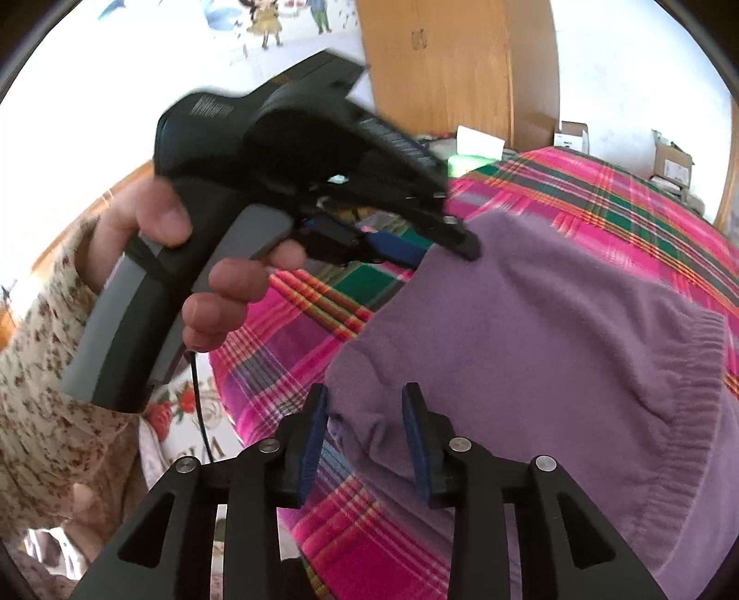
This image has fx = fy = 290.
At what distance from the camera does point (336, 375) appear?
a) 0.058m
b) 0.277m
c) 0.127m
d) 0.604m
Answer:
c
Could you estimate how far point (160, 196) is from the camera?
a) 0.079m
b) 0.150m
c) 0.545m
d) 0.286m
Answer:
a
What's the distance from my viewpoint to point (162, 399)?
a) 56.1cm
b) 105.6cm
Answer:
a
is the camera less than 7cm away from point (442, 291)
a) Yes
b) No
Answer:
b
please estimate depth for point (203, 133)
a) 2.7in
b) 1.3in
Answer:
a
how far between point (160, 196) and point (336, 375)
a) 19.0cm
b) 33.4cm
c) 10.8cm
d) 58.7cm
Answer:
c
